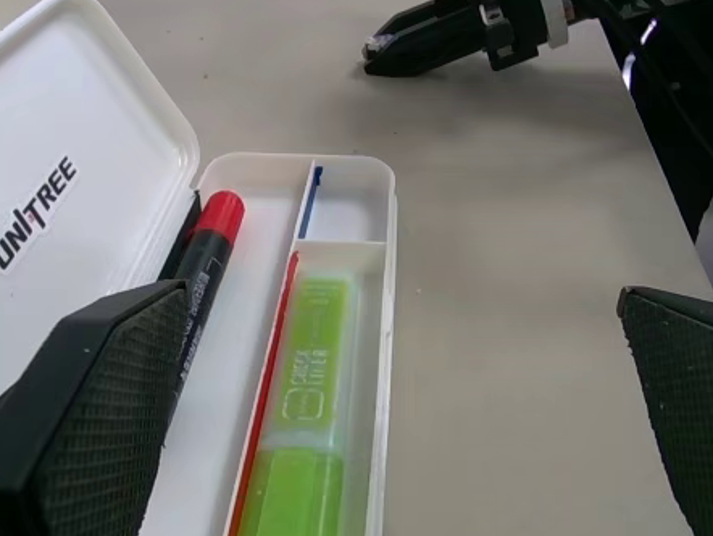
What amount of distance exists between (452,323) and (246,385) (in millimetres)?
79

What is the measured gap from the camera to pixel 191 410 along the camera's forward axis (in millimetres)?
206

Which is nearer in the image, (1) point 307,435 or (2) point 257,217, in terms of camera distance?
(1) point 307,435

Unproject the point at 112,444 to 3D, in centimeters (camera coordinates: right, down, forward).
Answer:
(-2.8, 2.0, 7.3)

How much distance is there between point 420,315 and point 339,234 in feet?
0.176

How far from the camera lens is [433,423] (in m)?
0.208

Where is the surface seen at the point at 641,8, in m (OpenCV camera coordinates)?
(0.156, -0.142, 0.344)

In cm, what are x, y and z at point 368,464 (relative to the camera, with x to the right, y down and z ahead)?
(0.4, 5.8, 19.0)

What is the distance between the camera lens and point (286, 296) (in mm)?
235

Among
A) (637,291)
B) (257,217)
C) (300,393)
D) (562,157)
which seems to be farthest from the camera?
(562,157)

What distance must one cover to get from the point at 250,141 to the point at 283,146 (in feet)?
0.059

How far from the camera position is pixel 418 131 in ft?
1.122

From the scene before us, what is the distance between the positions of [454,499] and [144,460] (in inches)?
5.00

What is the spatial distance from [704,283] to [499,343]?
0.308 feet

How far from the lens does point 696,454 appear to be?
0.264 feet

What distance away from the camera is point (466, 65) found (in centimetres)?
40.3

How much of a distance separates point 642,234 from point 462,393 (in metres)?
0.123

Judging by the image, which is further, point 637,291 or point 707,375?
point 637,291

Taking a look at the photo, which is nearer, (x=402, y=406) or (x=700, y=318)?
(x=700, y=318)

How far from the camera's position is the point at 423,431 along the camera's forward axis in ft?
0.674

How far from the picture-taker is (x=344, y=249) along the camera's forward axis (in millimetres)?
250

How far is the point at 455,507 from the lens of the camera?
18.6 centimetres

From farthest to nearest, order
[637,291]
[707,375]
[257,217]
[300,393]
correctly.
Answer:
[257,217] > [300,393] > [637,291] > [707,375]
